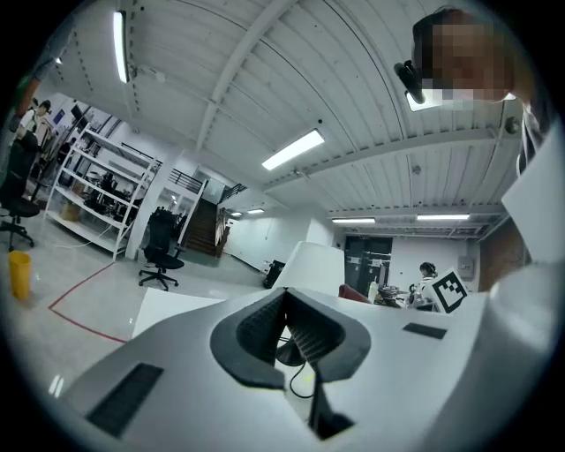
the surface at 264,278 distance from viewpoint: 152.4 inches
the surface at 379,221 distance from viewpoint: 139.8 inches
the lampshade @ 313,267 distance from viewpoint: 12.5 inches
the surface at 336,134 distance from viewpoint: 65.1 inches
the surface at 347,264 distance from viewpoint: 182.8 inches
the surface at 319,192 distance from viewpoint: 130.6 inches
